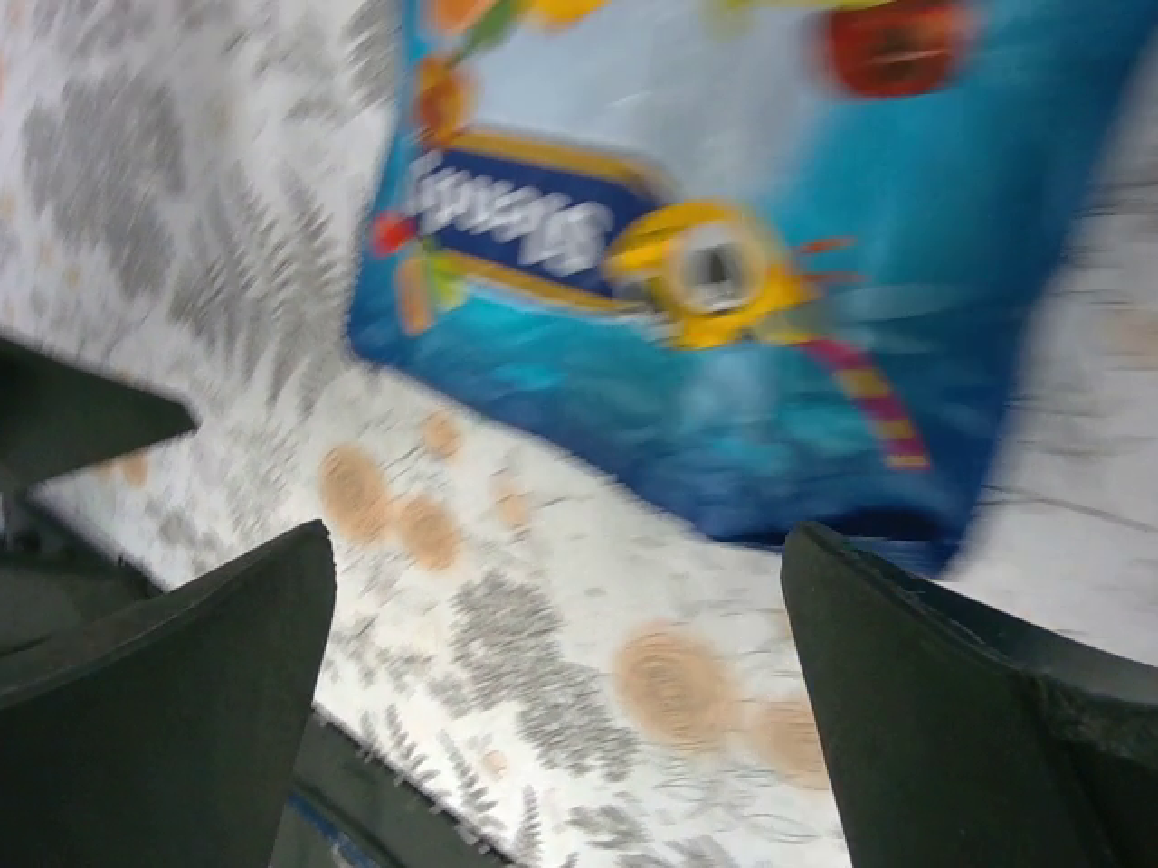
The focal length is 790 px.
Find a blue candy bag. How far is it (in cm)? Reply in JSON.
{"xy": [726, 203], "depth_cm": 16.0}
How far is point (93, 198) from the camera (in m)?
0.377
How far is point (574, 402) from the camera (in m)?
0.210
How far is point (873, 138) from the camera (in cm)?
14.4
